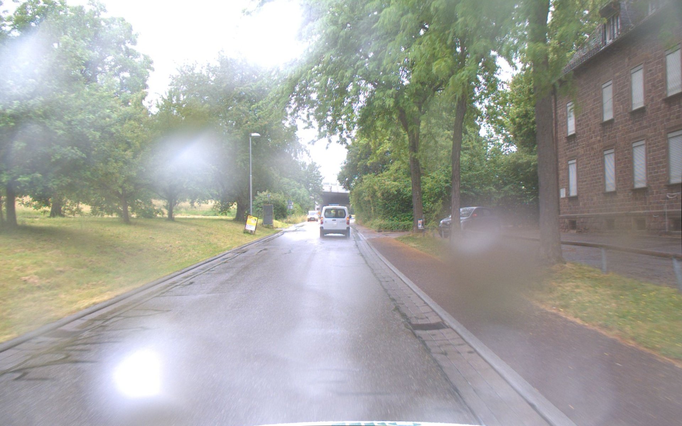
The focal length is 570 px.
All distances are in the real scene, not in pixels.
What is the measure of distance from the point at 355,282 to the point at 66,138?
324 inches

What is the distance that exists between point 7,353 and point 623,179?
2602 centimetres

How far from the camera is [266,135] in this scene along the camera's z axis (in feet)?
134

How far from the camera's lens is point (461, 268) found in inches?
548

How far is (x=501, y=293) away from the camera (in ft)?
32.4

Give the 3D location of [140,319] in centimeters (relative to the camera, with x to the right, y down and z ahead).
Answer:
(-302, 153, 841)

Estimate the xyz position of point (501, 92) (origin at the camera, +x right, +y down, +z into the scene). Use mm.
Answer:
(8584, -6174, 31825)

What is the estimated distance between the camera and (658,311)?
23.4 feet

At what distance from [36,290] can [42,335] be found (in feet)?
9.50

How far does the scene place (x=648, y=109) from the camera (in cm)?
2411

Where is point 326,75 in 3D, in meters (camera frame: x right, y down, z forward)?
(-0.63, -4.14, 18.61)

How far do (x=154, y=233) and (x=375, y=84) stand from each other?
10129 millimetres

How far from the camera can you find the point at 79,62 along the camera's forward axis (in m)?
15.4

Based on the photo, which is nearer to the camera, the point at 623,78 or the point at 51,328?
the point at 51,328

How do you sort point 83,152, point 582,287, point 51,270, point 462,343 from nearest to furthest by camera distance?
point 462,343 → point 582,287 → point 51,270 → point 83,152

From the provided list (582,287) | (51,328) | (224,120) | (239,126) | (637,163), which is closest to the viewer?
(51,328)

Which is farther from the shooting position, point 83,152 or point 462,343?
point 83,152

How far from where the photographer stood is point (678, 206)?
2218 cm

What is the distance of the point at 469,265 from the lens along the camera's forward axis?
14121 millimetres

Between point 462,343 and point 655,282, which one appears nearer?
point 462,343

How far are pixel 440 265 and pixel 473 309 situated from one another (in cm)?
657

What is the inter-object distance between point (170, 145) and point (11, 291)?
21.6m

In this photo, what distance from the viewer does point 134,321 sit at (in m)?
8.18
